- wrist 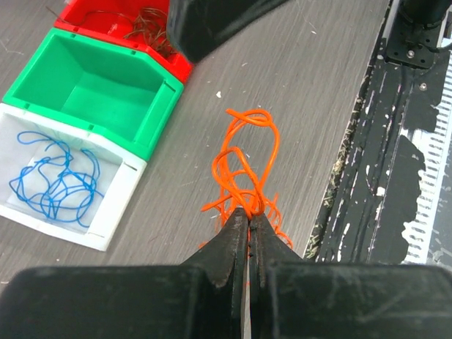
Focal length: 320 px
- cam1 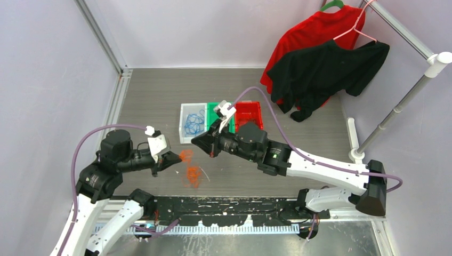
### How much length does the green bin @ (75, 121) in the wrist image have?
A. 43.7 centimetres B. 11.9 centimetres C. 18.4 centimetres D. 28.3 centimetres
C. 18.4 centimetres

